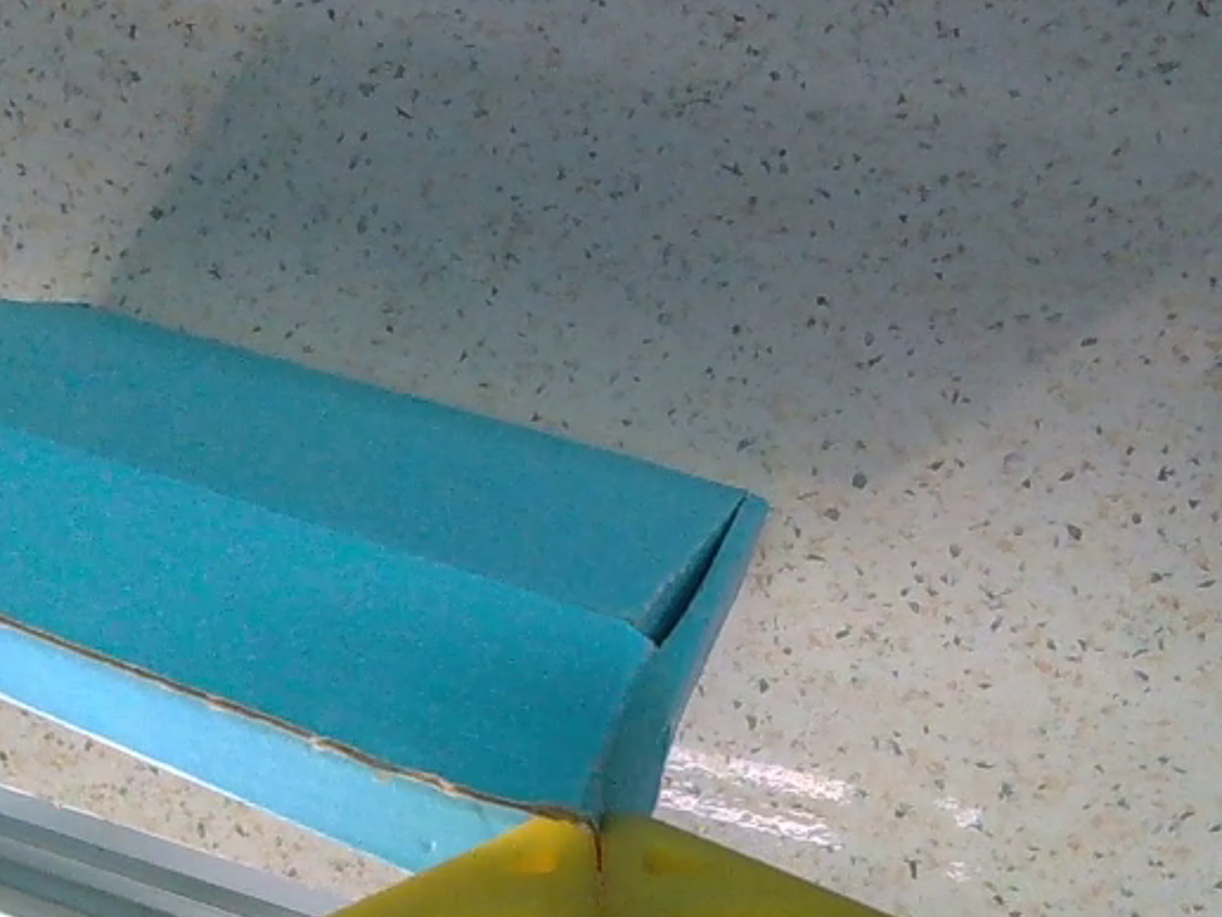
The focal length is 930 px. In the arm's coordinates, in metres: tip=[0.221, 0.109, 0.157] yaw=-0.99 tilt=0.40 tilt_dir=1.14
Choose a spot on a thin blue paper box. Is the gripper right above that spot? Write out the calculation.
Thin blue paper box: at (408, 624)
Spot straight below the gripper: (726, 584)
Gap right in the image ≈ -0.028 m
Gap up in the image ≈ 0.019 m, after correcting for the viewing angle (in raw pixels, the point is below the landing spot)
Image right, in the arm's axes = (cos(yaw), sin(yaw)) = (cos(-0.99), sin(-0.99)) = (0.549, -0.836)
Image up, in the arm's axes = (-sin(yaw), cos(yaw)) = (0.836, 0.549)
Move = gap right · image right + gap up · image up = -0.028 · (0.549, -0.836) + 0.019 · (0.836, 0.549) = (0.001, 0.034) m
Goal = tip + move = (0.221, 0.109) + (0.001, 0.034) = (0.222, 0.143) m
Length of the move = √(0.001² + 0.034²) = 0.034 m
Lined up (within 0.02 m)? 0.034 ≥ 0.02, so no
